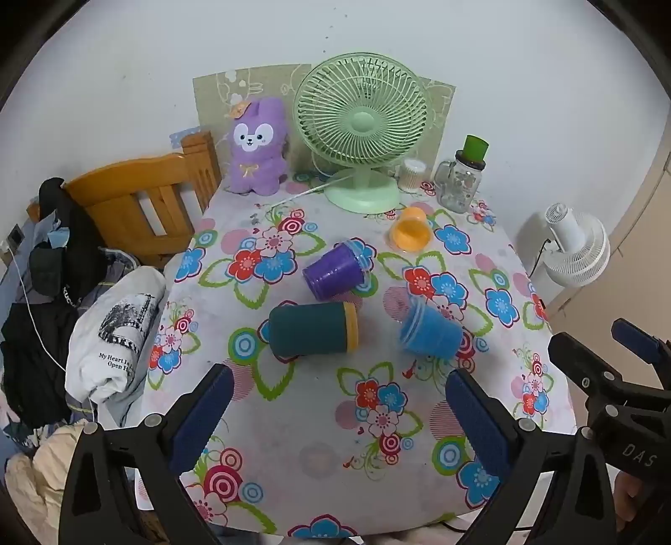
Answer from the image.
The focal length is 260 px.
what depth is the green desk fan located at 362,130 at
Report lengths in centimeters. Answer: 33.5
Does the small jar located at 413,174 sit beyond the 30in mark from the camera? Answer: no
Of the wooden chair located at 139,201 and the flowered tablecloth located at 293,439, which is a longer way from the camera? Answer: wooden chair
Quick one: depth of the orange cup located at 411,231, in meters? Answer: 0.468
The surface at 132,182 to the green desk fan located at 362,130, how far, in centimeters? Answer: 64.2
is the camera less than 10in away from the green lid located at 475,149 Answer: no
